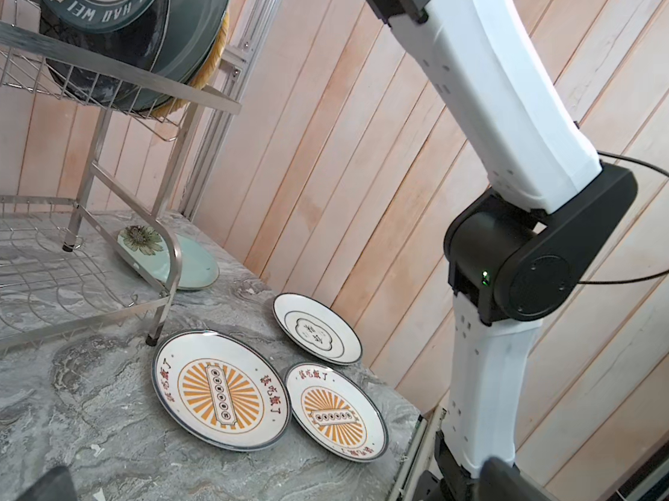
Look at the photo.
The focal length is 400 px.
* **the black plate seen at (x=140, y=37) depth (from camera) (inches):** 14.2
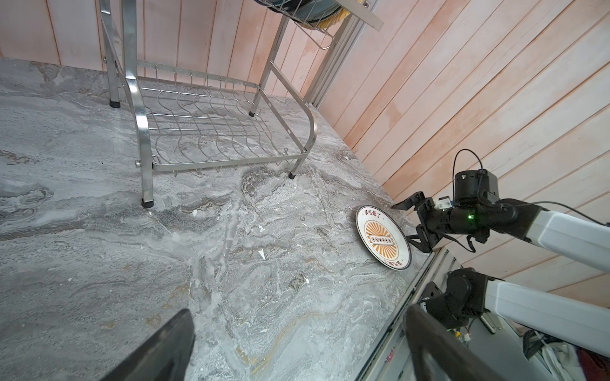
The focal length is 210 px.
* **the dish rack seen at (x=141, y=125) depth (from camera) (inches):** 10.0
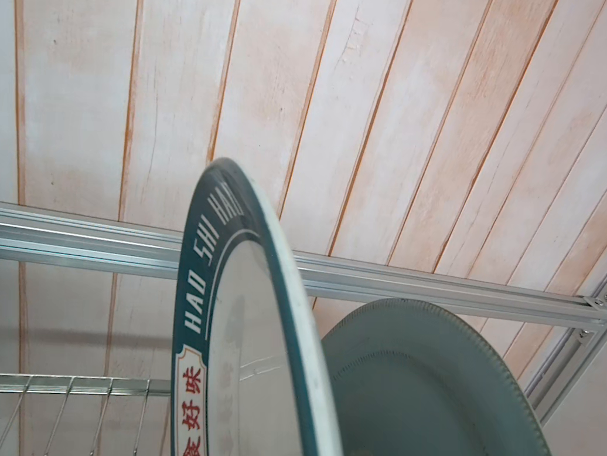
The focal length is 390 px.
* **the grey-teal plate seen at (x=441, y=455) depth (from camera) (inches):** 6.6
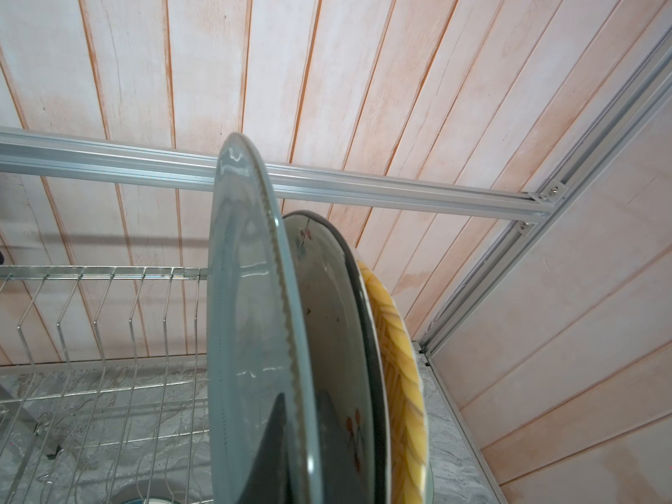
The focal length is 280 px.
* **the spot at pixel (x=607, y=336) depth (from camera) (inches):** 18.1
